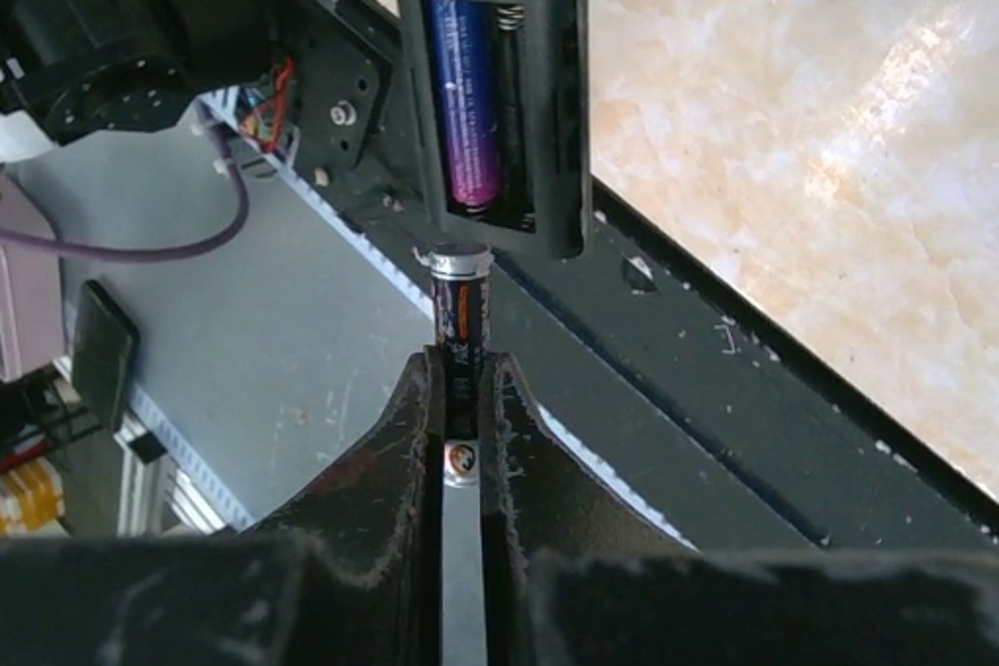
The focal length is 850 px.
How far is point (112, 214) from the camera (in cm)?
68.2
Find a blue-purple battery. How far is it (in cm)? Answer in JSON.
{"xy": [465, 85], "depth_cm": 15.6}
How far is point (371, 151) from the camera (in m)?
0.459
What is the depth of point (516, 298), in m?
0.428
